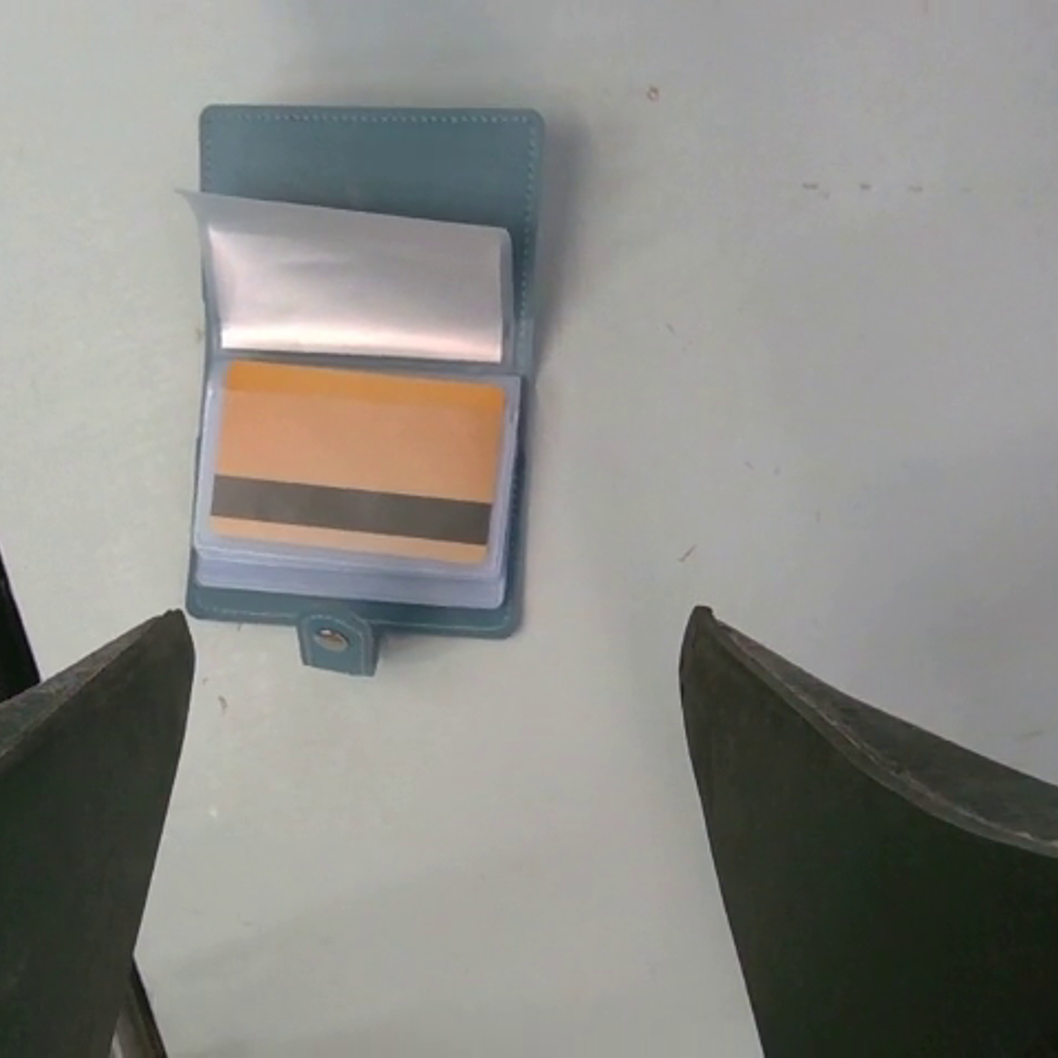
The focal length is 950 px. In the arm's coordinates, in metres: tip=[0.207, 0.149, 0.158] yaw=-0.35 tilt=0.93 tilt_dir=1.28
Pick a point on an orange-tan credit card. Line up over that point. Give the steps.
Orange-tan credit card: pixel (360, 452)
Where the gripper would land: (468, 599)
Gap right in the image ≈ -0.033 m
Gap up in the image ≈ 0.044 m
Image right, in the arm's axes = (cos(yaw), sin(yaw)) = (cos(-0.35), sin(-0.35)) = (0.939, -0.343)
Image up, in the arm's axes = (-sin(yaw), cos(yaw)) = (0.343, 0.939)
Move = gap right × image right + gap up × image up = -0.033 × (0.939, -0.343) + 0.044 × (0.343, 0.939) = (-0.016, 0.053) m
New position = tip + move = (0.207, 0.149) + (-0.016, 0.053) = (0.191, 0.202) m
Length of the move = √((-0.016)² + 0.053²) = 0.055 m
Already lined up (within 0.02 m)? 0.055 ≥ 0.02, so no
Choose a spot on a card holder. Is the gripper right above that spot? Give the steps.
Card holder: pixel (366, 208)
Where the gripper would land: (468, 599)
Gap right in the image ≈ -0.031 m
Gap up in the image ≈ 0.116 m
Image right, in the arm's axes = (cos(yaw), sin(yaw)) = (cos(-0.35), sin(-0.35)) = (0.939, -0.343)
Image up, in the arm's axes = (-sin(yaw), cos(yaw)) = (0.343, 0.939)
Move = gap right × image right + gap up × image up = -0.031 × (0.939, -0.343) + 0.116 × (0.343, 0.939) = (0.011, 0.120) m
New position = tip + move = (0.207, 0.149) + (0.011, 0.120) = (0.218, 0.269) m
Length of the move = √(0.011² + 0.120²) = 0.121 m
Lined up (within 0.02 m)? 0.121 ≥ 0.02, so no
